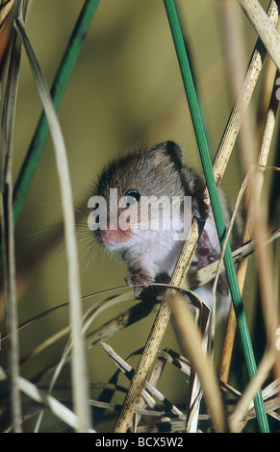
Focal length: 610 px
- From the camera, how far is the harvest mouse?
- 130 mm
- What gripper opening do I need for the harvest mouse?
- 27 mm
